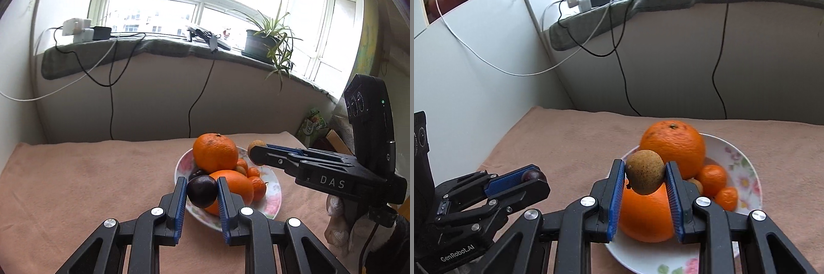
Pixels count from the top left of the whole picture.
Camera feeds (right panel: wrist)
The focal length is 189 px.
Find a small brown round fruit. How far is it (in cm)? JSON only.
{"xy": [645, 176], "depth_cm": 11.2}
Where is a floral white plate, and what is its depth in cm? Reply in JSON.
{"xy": [748, 170], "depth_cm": 17.9}
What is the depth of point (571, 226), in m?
0.062
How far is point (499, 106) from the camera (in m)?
0.404
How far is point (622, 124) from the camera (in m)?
0.344
